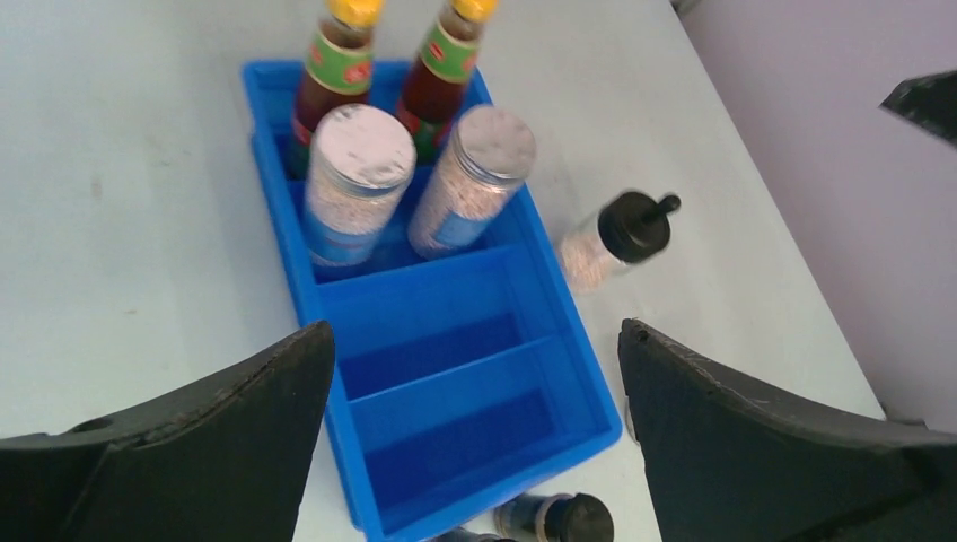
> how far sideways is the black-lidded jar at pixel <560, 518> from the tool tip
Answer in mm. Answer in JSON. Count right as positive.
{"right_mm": 53}
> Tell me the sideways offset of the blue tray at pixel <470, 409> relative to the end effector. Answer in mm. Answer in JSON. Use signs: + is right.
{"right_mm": -7}
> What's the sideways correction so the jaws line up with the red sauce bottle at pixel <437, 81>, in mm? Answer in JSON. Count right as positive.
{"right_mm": -30}
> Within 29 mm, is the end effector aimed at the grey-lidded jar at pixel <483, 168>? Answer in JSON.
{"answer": false}
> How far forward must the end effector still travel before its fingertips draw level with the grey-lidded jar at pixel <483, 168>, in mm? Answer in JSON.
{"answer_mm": 169}
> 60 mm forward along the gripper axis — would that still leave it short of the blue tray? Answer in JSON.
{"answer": true}
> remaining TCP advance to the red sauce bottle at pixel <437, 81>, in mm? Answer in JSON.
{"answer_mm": 255}
